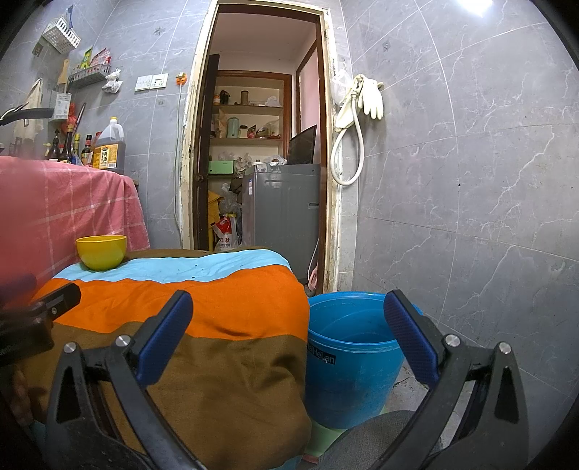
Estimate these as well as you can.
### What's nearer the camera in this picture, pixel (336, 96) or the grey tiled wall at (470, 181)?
The grey tiled wall at (470, 181)

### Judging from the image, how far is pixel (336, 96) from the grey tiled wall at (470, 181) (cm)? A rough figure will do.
75 centimeters

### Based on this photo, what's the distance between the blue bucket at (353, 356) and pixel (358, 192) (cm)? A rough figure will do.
90 centimeters

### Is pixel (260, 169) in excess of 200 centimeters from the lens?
No

